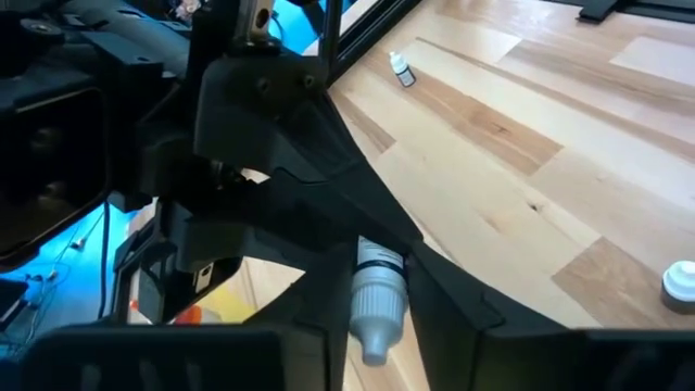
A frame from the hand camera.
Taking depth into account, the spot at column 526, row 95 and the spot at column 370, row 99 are 21 centimetres apart.
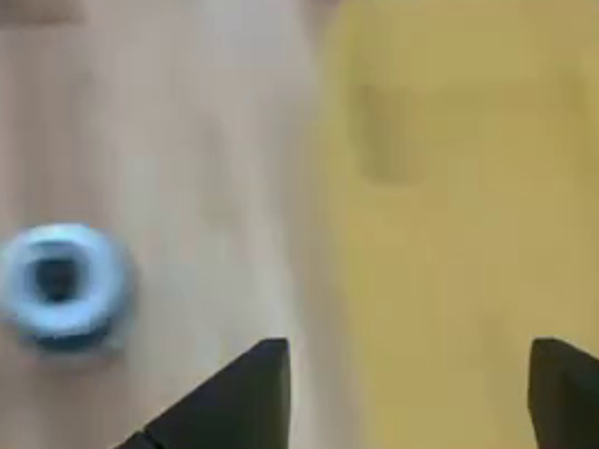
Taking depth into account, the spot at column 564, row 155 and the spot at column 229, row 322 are 17 centimetres apart.
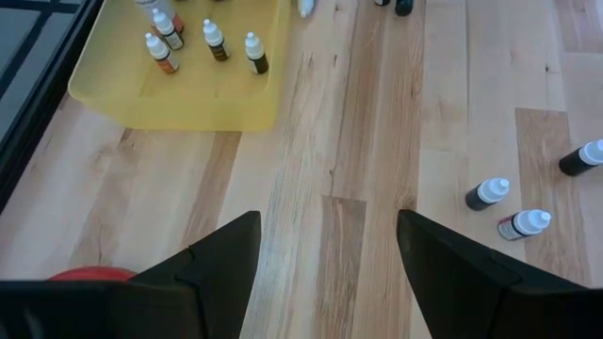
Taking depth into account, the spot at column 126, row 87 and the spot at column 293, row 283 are 29 centimetres apart.
